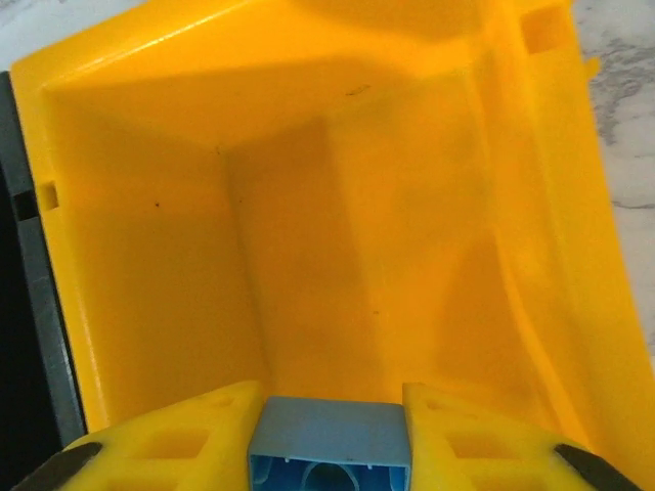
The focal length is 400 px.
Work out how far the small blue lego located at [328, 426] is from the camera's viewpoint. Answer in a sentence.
In this image, the depth of the small blue lego located at [328, 426] is roughly 8.3 cm.
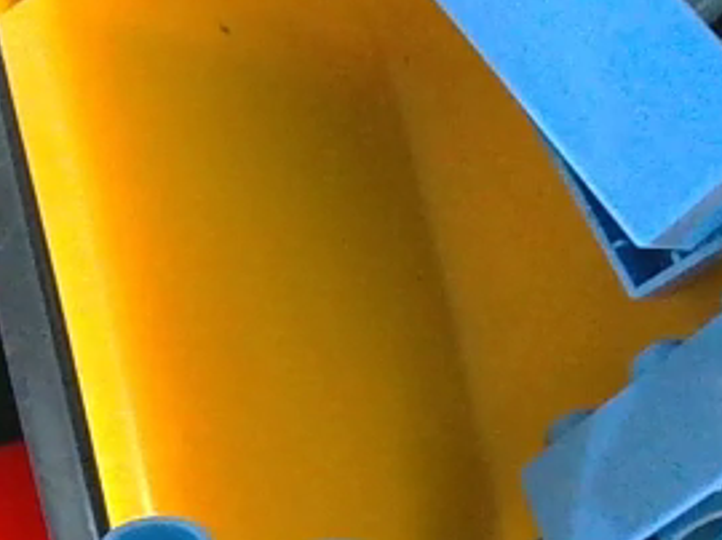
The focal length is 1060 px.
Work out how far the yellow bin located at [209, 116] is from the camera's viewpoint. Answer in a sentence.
In this image, the depth of the yellow bin located at [209, 116] is roughly 13.6 cm.
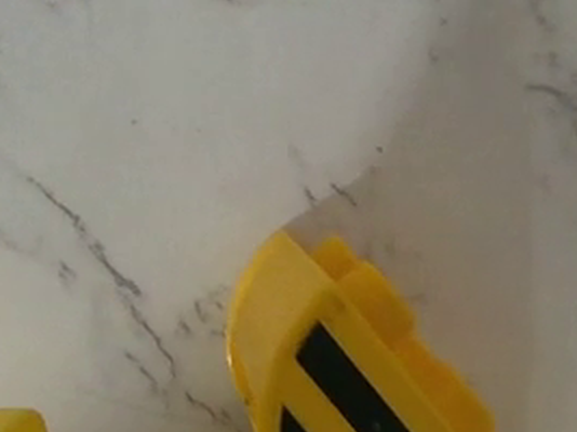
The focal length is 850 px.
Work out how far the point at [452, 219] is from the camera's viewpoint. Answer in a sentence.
In this image, the depth of the point at [452, 219] is roughly 11.9 cm.
